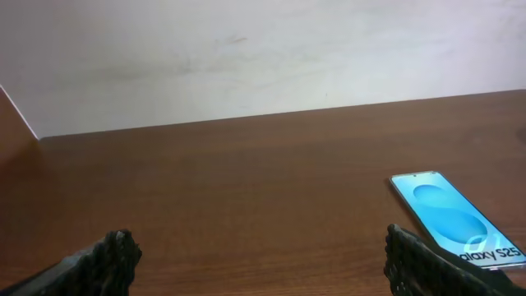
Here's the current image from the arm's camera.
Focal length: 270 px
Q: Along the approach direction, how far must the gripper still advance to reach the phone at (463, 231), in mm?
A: 143 millimetres
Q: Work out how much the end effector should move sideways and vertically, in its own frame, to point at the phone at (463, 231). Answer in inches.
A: right: 8.4 inches, down: 5.1 inches
